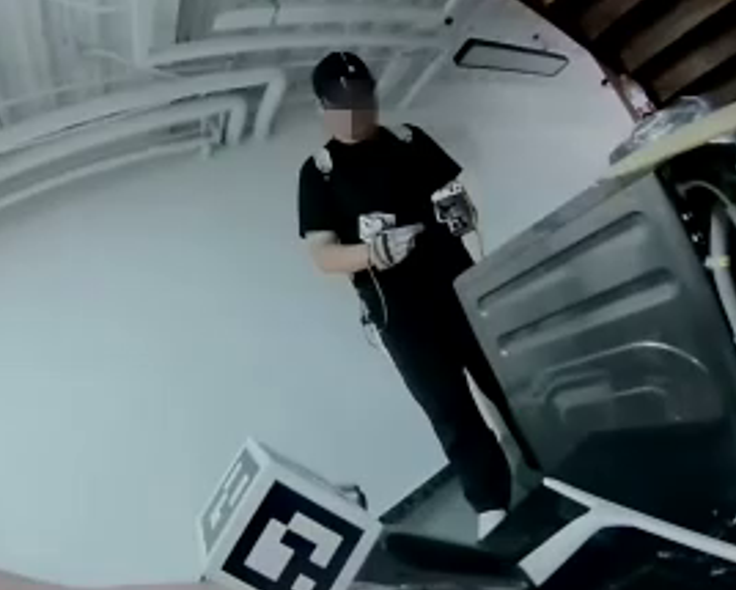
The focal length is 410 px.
(1) What is the depth value of the spot at pixel (492, 53)? Answer in a sentence.
Solution: Along the camera's viewing axis, the spot at pixel (492, 53) is 266.1 cm out.
(2) Along the viewing direction, how far away is the spot at pixel (157, 355)? Answer in a sentence.
Solution: The distance between the lens and the spot at pixel (157, 355) is 183.5 cm.
(3) The spot at pixel (435, 572) is how far from the camera? Answer in a sentence.
Solution: The camera is separated from the spot at pixel (435, 572) by 21.0 cm.
